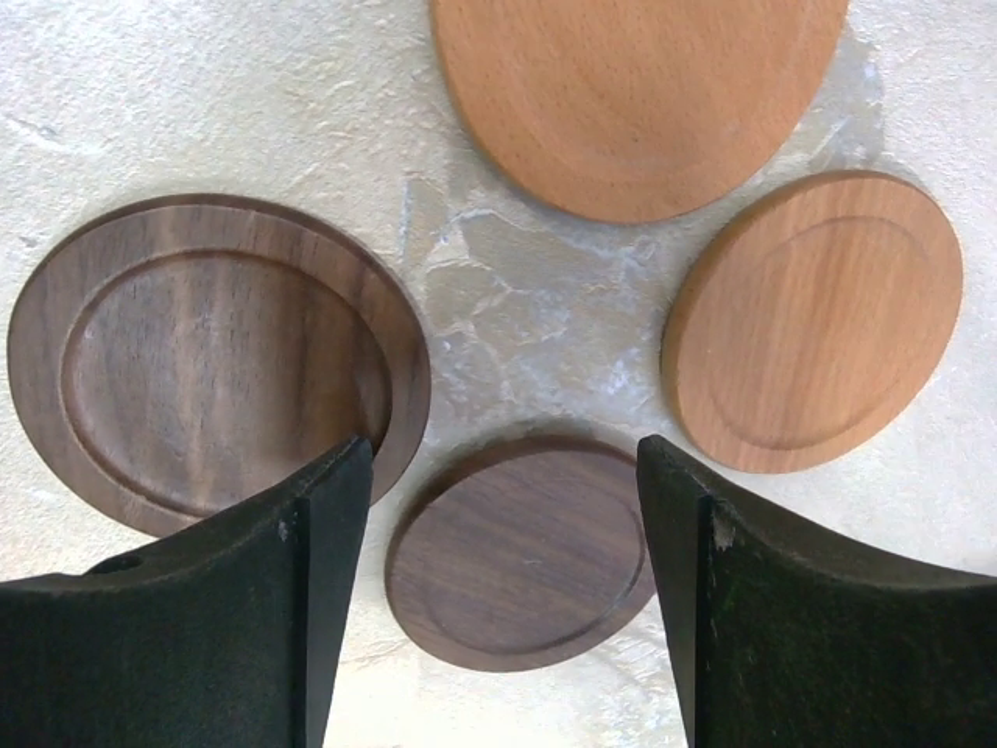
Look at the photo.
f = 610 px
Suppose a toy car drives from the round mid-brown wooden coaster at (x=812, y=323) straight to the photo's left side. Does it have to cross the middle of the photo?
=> Yes.
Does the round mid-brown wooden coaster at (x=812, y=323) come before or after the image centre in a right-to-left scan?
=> Before.
